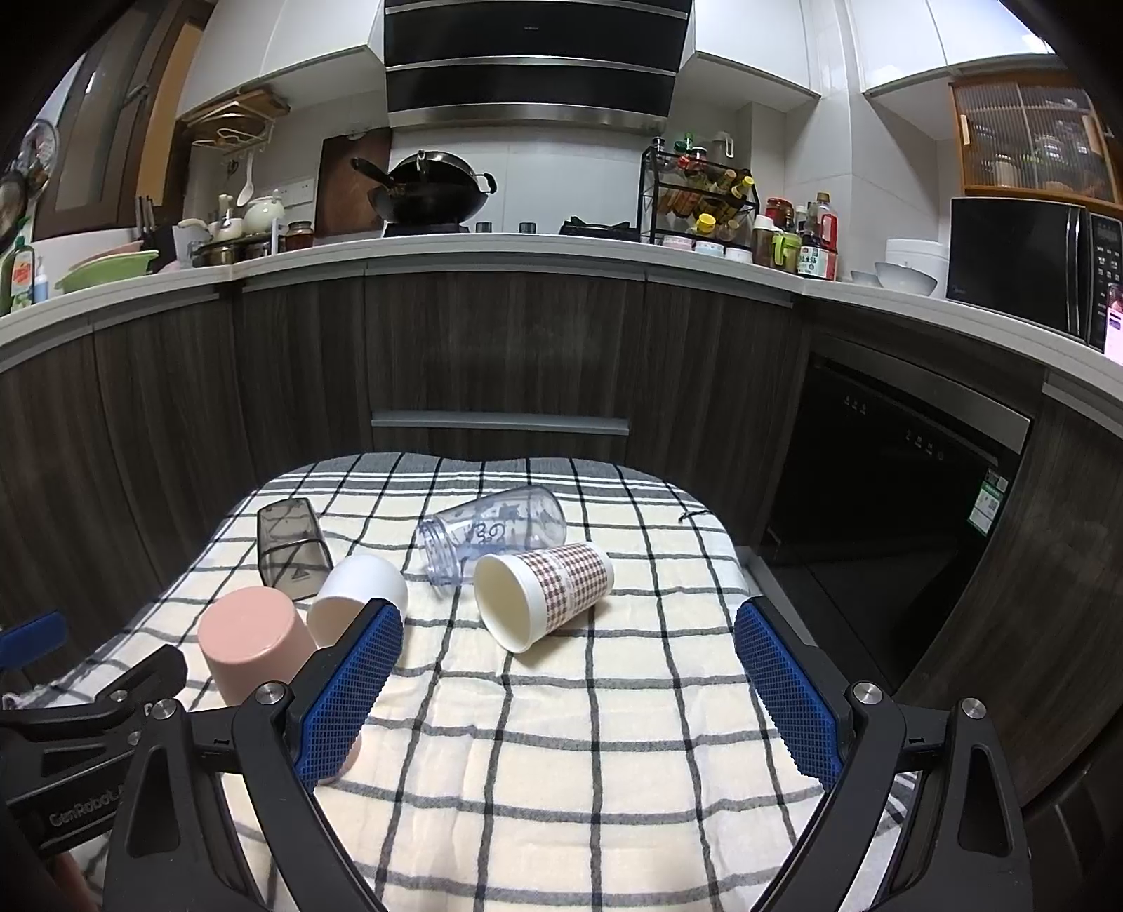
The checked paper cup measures 2.3 inches across.
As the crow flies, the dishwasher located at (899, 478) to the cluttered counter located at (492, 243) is 34.2 inches.
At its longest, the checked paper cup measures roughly 4.2 inches.
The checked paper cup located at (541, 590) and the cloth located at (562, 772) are 4.8 inches apart.
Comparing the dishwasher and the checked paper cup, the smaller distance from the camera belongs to the checked paper cup.
